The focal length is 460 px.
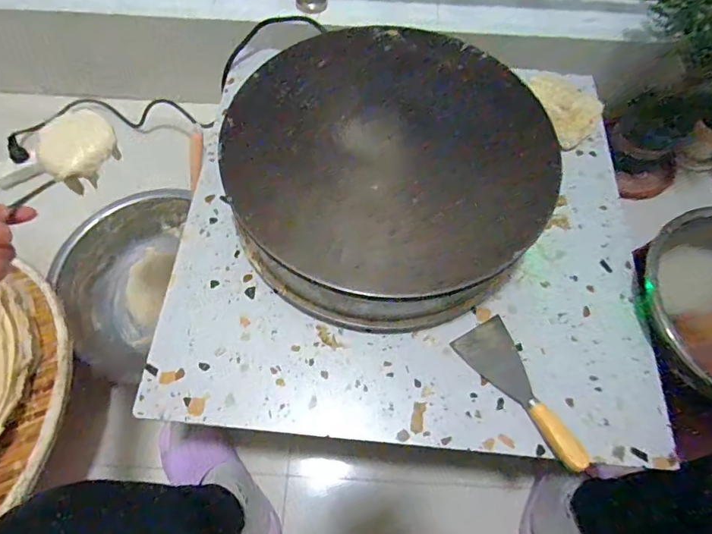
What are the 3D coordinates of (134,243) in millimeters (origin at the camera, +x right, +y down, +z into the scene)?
(-434, -46, 890)

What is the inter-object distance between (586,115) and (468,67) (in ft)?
0.847

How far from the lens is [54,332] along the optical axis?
64.6 centimetres

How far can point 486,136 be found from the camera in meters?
0.518

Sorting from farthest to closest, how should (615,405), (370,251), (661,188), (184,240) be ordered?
(661,188) → (184,240) → (615,405) → (370,251)

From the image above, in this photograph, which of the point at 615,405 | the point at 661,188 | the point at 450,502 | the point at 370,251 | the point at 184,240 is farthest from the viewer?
the point at 661,188

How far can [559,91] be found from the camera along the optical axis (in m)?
0.743

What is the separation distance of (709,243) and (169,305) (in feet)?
2.440

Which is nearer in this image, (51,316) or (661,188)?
(51,316)

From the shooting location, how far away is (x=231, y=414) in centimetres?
51.8

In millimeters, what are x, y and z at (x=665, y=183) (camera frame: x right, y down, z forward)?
(745, -204, 1136)

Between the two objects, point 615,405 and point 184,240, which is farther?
point 184,240

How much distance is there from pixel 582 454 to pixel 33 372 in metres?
0.682

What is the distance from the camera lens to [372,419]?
20.54 inches

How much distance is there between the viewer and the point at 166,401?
1.703 ft

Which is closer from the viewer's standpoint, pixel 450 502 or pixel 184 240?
pixel 184 240

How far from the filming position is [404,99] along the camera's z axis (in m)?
0.564

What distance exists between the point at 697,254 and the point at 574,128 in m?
0.256

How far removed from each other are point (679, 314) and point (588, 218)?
0.267 m

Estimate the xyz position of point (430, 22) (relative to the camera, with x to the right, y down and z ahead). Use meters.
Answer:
(0.160, -0.532, 0.990)

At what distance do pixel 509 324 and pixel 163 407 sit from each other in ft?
1.369

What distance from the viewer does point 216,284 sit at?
0.582m

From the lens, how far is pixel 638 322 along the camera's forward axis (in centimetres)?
58.9
